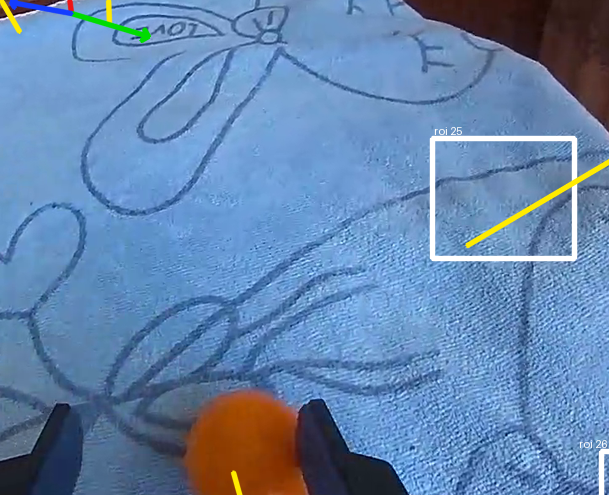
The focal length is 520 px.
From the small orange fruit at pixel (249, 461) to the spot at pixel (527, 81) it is 24.2 centimetres.
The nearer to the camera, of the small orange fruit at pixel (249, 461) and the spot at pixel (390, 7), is the small orange fruit at pixel (249, 461).
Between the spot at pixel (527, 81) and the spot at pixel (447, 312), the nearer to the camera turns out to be the spot at pixel (447, 312).
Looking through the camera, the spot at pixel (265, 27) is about 33.9 centimetres away.
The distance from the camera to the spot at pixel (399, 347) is 17.5 centimetres.
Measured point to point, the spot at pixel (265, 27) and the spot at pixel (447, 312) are 24.6 centimetres apart.
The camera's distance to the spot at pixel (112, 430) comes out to 15.6 centimetres.
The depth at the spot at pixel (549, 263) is 18.5 centimetres.
